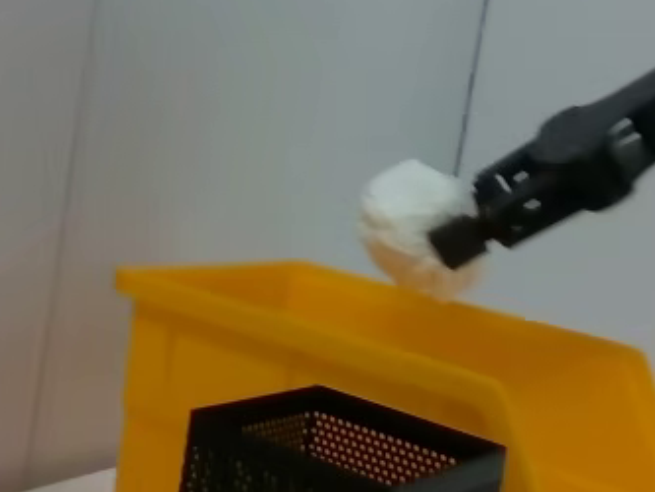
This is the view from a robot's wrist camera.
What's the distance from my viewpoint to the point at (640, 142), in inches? 18.8
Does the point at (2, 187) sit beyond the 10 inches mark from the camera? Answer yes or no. yes
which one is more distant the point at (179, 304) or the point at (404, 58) point at (404, 58)
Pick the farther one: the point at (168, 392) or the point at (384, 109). point at (384, 109)
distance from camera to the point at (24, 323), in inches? 21.6
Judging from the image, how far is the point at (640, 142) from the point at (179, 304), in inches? 7.5
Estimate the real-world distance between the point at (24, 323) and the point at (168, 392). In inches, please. 3.7
